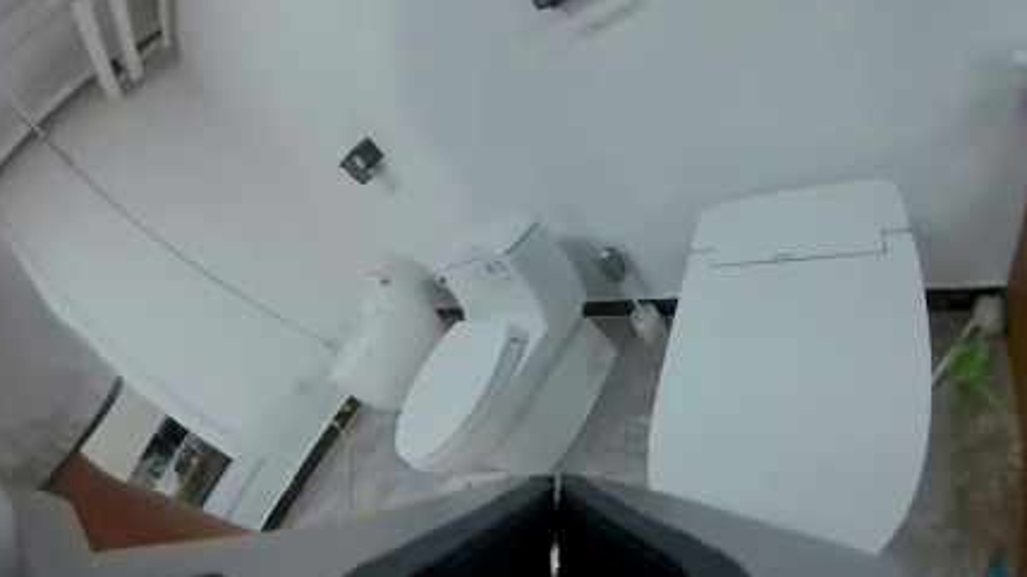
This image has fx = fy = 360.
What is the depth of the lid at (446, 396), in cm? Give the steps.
True span ≈ 45.5 cm
Edges: (401, 453), (505, 322)
Span in the image = √((505 - 401)² + (453 - 322)²) = 167 px
Distance = focal length × true span / span in the image = 360 × 45.5 / 167 = 98.1 cm
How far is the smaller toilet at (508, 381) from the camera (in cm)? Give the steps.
True span ≈ 66.9 cm
Edges: (485, 465), (550, 235)
Span in the image = √((550 - 485)² + (465 - 235)²) = 239 px
Distance = focal length × true span / span in the image = 360 × 66.9 / 239 = 100.8 cm
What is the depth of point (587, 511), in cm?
8.7
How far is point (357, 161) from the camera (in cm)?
132.6
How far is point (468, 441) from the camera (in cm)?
85.5
